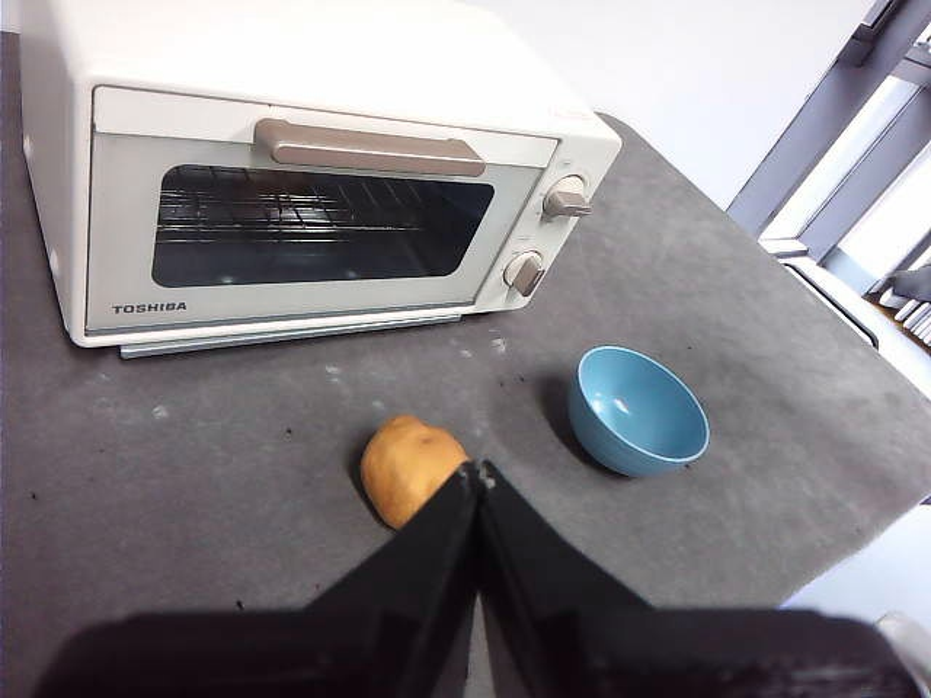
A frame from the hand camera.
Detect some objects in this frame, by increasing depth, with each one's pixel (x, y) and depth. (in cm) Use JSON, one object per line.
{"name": "white toaster oven", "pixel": [205, 173], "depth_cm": 35.5}
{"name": "blue bowl", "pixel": [633, 415], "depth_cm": 58.3}

